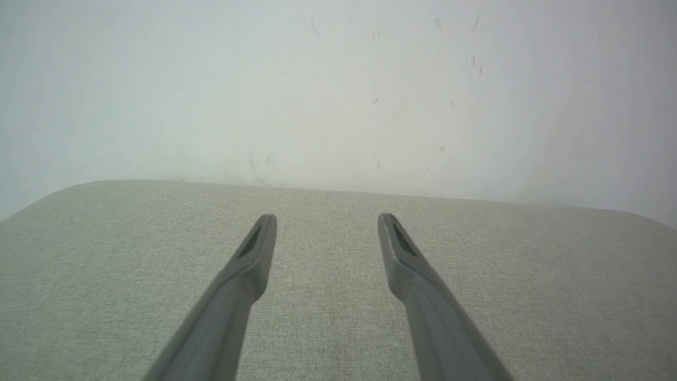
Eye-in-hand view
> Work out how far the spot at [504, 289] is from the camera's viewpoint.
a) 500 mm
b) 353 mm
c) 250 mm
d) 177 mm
c)
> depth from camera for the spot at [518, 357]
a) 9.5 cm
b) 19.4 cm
b)
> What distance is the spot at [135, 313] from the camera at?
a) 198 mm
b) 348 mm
a)
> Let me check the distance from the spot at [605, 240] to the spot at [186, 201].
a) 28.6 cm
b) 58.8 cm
b)
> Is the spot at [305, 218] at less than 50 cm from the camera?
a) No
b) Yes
b)
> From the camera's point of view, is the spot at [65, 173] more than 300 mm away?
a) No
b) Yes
b)
